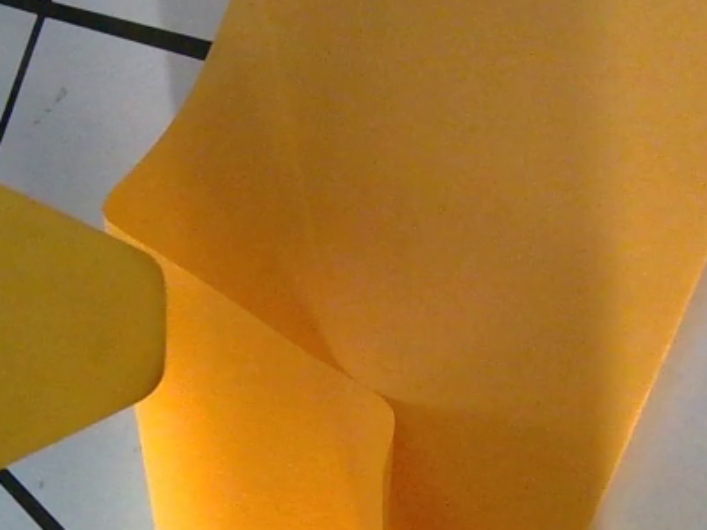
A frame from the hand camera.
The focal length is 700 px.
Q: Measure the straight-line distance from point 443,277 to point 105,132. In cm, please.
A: about 9.0 cm
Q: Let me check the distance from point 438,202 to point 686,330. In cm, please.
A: about 3.8 cm
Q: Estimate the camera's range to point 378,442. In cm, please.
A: about 10.1 cm
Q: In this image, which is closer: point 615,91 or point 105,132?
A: point 615,91
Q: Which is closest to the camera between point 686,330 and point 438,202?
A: point 686,330
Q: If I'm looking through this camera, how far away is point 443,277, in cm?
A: about 10.0 cm
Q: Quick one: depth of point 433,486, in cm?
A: about 9.5 cm
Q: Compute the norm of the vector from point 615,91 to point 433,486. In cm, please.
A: about 5.8 cm
